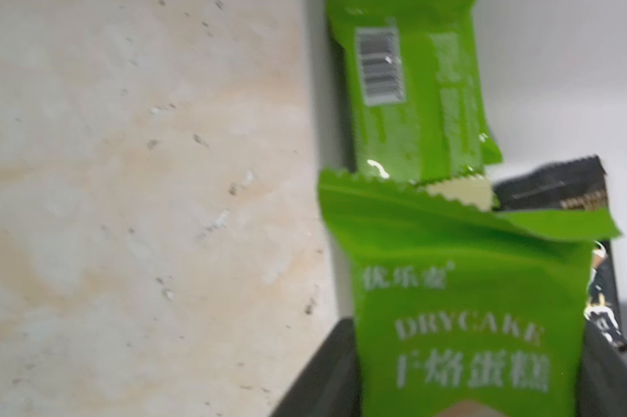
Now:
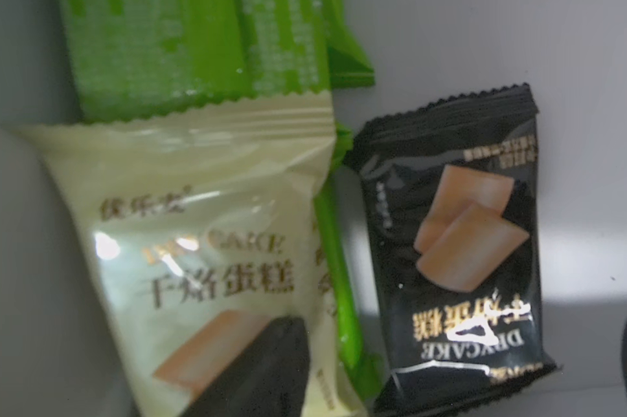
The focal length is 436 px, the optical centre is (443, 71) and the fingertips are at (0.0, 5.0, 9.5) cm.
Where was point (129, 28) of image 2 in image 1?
[389, 149]
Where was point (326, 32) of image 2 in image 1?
[482, 139]
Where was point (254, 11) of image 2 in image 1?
[450, 135]
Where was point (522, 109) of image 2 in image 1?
[595, 172]
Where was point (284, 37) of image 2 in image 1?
[464, 147]
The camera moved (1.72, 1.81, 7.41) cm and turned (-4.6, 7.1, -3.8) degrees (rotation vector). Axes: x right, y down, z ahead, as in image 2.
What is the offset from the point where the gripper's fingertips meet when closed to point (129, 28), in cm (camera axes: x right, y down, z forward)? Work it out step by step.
In image 1: (389, 149)
Lens distortion: small
Without the rotation = (389, 149) rotated by (4.6, -7.1, 3.8) degrees = (330, 109)
Parallax in x = 330 - 129 = 201 px
Pixels from centre = 330 - 443 = -113 px
Depth = (focal length * move right - pixels from centre * move ahead) / parallax = (436 * 1.72 - (-113) * 7.41) / 201 = (749.92 - (-837.33)) / 201 = 1587.25 / 201 = 7.9 cm
Right of the camera = (x - centre x) * depth / focal length = (129 - 443) * 7.9 / 436 = -5.7 cm
Down from the camera = (y - centre y) * depth / focal length = (28 - 71) * 7.9 / 436 = -0.8 cm
Offset = (right, down, depth) - fingertips = (-5.7, -0.8, 7.9) - (0.0, 5.0, 9.5) = (-5.7, -5.8, -1.6) cm
Is that point where the fingertips would close? no
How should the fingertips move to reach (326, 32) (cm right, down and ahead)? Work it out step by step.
In image 1: (482, 139)
Lens distortion: small
Without the rotation = (482, 139) rotated by (4.6, -7.1, 3.8) degrees = (424, 104)
Parallax in x = 424 - 326 = 98 px
Pixels from centre = 424 - 443 = -19 px
Depth = (focal length * move right - pixels from centre * move ahead) / parallax = (436 * 1.72 - (-19) * 7.41) / 98 = (749.92 - (-140.79)) / 98 = 890.71 / 98 = 9.1 cm
Right of the camera = (x - centre x) * depth / focal length = (326 - 443) * 9.1 / 436 = -2.4 cm
Down from the camera = (y - centre y) * depth / focal length = (32 - 71) * 9.1 / 436 = -0.8 cm
Offset = (right, down, depth) - fingertips = (-2.4, -0.8, 9.1) - (0.0, 5.0, 9.5) = (-2.4, -5.8, -0.4) cm
Is that point where the fingertips would close? no
